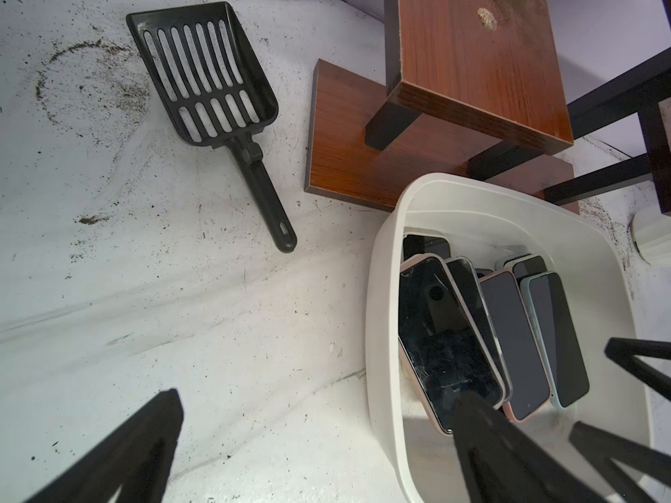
1. which is deeper the surface at x=412, y=254 or the black slotted scoop at x=208, y=73
Reply in plain English.
Depth comparison of the surface at x=412, y=254 and the black slotted scoop at x=208, y=73: the farther is the surface at x=412, y=254.
2. which is deeper the topmost phone at x=443, y=335 or the surface at x=62, y=254
Reply in plain English.
Depth comparison of the topmost phone at x=443, y=335 and the surface at x=62, y=254: the farther is the topmost phone at x=443, y=335.
3. which is deeper the surface at x=411, y=410 or the surface at x=352, y=51
Reply in plain English.
Depth comparison of the surface at x=411, y=410 and the surface at x=352, y=51: the farther is the surface at x=352, y=51.
4. which is deeper the surface at x=147, y=358 or the surface at x=525, y=270
Reply in plain English.
Depth comparison of the surface at x=147, y=358 and the surface at x=525, y=270: the farther is the surface at x=525, y=270.
5. Distance from the topmost phone at x=443, y=335 to the surface at x=525, y=270, in centimetres? Reply in plain English.
Going straight from the surface at x=525, y=270 to the topmost phone at x=443, y=335 covers 17.9 cm.
